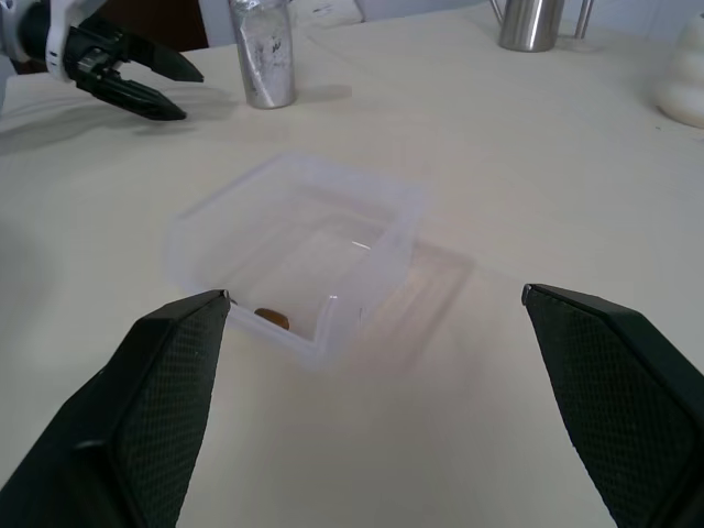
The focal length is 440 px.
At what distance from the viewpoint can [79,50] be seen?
14.50 inches

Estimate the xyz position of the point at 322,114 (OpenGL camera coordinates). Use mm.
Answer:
(-19, 144, -441)

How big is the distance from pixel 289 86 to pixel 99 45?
0.17m

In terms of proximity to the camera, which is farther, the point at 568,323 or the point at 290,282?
the point at 290,282

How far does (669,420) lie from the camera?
5.9 centimetres

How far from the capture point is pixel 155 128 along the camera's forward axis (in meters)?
0.42

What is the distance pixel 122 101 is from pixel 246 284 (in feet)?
0.85

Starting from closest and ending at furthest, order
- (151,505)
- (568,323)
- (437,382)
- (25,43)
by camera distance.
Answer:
(151,505), (568,323), (437,382), (25,43)

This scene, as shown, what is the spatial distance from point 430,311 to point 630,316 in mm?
160

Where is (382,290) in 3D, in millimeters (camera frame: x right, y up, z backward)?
(22, -19, -243)

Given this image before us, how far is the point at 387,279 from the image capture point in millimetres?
249

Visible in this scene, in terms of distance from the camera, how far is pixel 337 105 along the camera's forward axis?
0.46 metres

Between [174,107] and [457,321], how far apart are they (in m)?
0.35

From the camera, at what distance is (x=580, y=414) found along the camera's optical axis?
79 mm

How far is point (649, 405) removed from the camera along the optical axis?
0.06 m

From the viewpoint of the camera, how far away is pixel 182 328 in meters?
0.08

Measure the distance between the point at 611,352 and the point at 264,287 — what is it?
0.650 ft

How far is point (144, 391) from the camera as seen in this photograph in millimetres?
61

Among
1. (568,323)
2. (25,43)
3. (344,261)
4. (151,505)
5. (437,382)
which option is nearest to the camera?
(151,505)

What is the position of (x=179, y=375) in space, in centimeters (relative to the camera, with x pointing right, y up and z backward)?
(-2.7, -2.0, -7.3)

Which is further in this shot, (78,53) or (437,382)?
(78,53)

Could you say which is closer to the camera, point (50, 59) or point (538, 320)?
point (538, 320)

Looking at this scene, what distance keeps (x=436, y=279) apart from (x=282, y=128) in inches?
9.60
